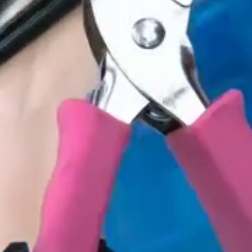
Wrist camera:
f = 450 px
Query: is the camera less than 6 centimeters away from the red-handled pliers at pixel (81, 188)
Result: No.
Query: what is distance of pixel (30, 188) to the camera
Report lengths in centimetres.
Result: The depth is 41.1 centimeters.
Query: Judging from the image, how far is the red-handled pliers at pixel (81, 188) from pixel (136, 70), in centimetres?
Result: Close to 3.1 centimeters.
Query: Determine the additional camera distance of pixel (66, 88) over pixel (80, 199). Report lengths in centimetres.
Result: 39.4 centimeters behind.
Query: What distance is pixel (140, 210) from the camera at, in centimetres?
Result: It's 29.7 centimeters away.
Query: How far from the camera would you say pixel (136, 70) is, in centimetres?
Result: About 10.8 centimeters.
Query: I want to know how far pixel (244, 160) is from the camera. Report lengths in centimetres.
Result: About 10.8 centimeters from the camera.
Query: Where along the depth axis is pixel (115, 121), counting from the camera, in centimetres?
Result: It's roughly 10.1 centimeters from the lens.
